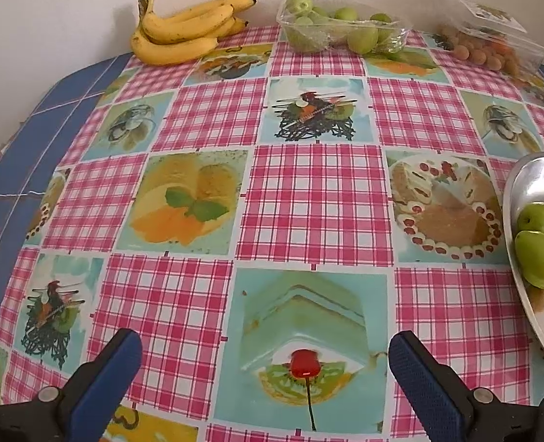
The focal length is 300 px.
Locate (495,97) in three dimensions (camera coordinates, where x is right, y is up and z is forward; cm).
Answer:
(30.2, 17.3, 29.3)

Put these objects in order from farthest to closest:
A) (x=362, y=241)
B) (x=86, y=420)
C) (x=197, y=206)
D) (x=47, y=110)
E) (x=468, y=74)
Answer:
(x=47, y=110) > (x=468, y=74) > (x=197, y=206) > (x=362, y=241) > (x=86, y=420)

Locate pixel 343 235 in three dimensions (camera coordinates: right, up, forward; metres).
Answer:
(0.056, -0.011, 0.227)

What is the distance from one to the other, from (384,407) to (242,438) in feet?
0.313

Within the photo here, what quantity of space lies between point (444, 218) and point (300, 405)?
185 mm

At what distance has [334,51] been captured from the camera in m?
0.365

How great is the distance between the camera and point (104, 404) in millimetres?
66

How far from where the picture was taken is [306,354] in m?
0.183

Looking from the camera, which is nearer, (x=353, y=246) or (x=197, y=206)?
(x=353, y=246)

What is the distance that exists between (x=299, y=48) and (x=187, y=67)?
0.577 ft

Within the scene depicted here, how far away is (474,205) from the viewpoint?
0.224m

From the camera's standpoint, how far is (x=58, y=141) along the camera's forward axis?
0.379 m

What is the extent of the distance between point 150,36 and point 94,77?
18.1cm

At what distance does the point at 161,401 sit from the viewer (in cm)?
17.4

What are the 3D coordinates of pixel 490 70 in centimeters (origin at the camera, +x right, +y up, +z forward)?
(34.9, 24.9, 33.5)

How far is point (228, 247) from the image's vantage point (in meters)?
0.235

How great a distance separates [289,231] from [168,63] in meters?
0.371

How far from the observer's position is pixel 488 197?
225 mm

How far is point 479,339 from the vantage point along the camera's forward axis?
0.166m

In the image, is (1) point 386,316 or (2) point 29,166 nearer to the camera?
(1) point 386,316

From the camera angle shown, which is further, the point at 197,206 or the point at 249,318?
the point at 197,206

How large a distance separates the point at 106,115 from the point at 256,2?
1.046 ft

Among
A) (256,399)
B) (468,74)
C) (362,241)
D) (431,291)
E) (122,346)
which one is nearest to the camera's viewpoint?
(122,346)
